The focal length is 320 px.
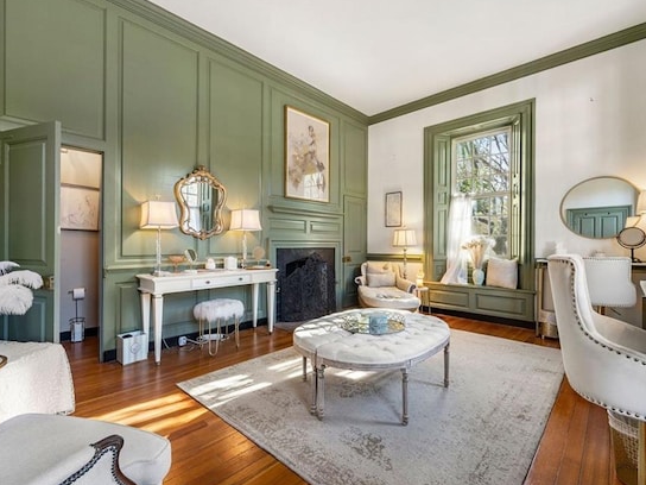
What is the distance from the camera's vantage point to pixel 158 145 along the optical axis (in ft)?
11.3

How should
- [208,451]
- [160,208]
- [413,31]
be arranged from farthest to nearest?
1. [413,31]
2. [160,208]
3. [208,451]

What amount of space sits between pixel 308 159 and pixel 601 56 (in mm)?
3879

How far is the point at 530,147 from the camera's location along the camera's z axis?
4347 millimetres

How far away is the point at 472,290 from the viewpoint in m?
4.76

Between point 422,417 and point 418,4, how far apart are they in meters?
3.72

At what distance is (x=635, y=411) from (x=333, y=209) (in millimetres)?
4549

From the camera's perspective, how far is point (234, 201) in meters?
4.10

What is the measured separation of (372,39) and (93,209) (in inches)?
159

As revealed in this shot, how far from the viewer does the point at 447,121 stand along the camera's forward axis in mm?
5144

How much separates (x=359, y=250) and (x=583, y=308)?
4.61 m

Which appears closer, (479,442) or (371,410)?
(479,442)

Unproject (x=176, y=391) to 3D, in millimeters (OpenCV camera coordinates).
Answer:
(-1122, 1141, 2436)

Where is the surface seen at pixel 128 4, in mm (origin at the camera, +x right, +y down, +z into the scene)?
(-1909, -2340, 3176)

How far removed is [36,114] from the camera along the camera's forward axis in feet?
8.90

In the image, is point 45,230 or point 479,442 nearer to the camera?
point 479,442

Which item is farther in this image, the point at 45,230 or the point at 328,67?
the point at 328,67

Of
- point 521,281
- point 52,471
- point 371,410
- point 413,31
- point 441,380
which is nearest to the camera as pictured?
point 52,471

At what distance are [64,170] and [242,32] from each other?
2.68 metres

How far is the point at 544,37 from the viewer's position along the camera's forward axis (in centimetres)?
378

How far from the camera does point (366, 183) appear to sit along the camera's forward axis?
620 centimetres

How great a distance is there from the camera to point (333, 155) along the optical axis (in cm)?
552

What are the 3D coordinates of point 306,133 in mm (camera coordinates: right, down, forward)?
(-251, -1703, 5048)
